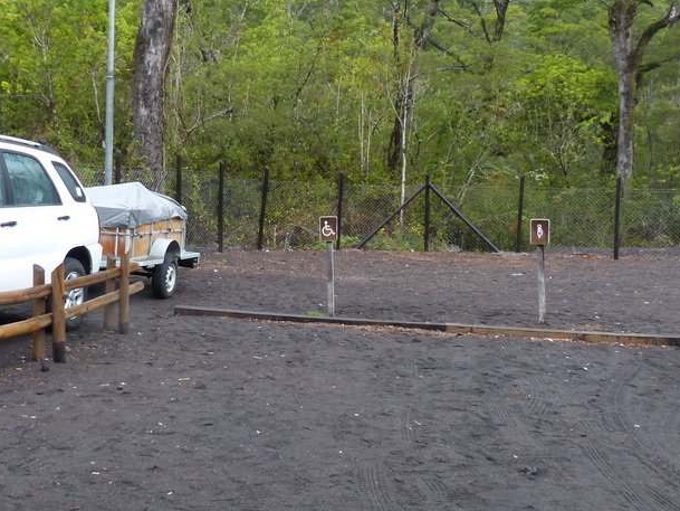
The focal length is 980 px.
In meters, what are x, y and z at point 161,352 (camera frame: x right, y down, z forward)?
(-1.72, 0.94, 9.34)

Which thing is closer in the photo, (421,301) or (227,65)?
(421,301)

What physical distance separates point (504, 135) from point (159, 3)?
1518cm

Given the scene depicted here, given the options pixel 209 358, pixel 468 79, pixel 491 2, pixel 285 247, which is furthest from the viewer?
pixel 491 2

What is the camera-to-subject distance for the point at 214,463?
236 inches

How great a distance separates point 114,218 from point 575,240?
16758mm

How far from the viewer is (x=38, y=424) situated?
21.5 feet

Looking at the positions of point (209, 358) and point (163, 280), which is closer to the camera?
point (209, 358)

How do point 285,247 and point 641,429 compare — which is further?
point 285,247

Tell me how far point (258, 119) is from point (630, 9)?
1396 centimetres

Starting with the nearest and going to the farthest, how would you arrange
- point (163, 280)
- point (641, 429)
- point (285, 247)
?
point (641, 429) < point (163, 280) < point (285, 247)

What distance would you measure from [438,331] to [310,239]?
11174 millimetres

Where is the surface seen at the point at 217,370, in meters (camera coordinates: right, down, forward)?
(-1.09, 1.02, 8.67)

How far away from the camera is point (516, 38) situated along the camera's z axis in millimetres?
37009

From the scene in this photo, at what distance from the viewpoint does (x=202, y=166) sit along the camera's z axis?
24.5 m

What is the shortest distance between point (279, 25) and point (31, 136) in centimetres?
902

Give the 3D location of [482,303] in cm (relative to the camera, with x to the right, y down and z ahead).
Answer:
(206, 69, 1449)

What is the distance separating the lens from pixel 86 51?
2239cm

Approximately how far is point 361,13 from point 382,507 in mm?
28193

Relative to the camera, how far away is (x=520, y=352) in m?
10.4

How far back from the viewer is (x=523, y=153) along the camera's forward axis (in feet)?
108

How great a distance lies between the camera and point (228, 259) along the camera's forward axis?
1911 centimetres

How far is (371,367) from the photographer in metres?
9.30
